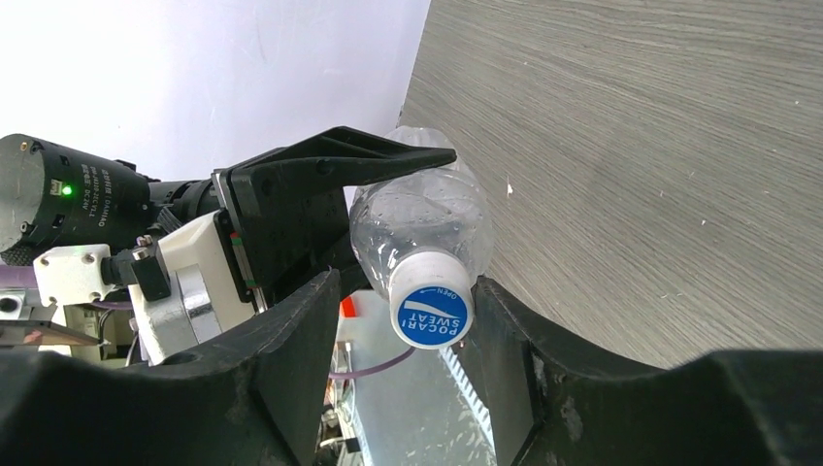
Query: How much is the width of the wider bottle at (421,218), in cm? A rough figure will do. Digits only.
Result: 6
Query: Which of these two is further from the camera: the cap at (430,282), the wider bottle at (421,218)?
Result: wider bottle
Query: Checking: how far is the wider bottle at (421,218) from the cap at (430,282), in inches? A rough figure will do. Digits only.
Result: 2
